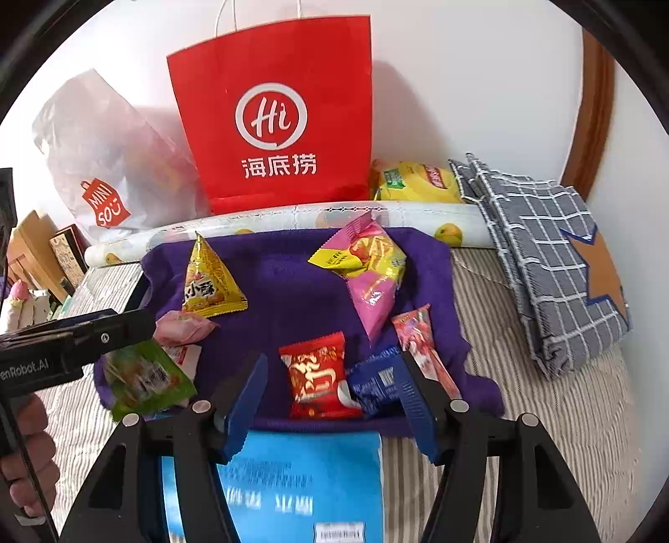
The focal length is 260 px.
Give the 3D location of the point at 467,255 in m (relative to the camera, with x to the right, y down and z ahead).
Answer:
(0.179, -0.046, 0.300)

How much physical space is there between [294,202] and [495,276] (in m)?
0.275

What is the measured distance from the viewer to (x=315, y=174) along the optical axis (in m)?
0.290

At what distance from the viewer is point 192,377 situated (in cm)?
19.4

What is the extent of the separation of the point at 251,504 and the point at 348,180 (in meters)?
0.325

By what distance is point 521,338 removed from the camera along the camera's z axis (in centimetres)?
21.8

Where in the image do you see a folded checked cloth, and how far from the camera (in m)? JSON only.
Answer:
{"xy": [544, 259], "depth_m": 0.237}

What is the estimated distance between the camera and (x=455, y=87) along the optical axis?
273 mm

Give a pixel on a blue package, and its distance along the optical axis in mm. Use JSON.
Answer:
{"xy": [301, 480], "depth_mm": 110}

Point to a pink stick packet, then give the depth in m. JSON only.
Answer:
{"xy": [422, 347], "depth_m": 0.174}

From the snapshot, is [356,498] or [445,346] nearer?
[356,498]

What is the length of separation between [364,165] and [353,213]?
2.48 inches

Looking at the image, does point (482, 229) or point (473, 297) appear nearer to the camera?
point (473, 297)

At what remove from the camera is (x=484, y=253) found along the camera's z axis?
0.990 ft

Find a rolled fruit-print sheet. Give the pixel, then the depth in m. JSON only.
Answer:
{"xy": [335, 217], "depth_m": 0.280}

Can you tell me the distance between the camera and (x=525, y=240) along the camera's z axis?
216 mm

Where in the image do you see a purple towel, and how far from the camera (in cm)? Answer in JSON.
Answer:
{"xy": [293, 293], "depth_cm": 26.6}

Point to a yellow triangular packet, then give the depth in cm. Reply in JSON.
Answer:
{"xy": [211, 284], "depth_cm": 23.5}

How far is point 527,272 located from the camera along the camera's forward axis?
206 mm

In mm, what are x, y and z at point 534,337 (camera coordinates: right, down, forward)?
(212, 48, 201)

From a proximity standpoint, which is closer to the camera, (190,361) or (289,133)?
(190,361)

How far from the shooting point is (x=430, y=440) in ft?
0.210

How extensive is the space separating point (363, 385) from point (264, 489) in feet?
0.349
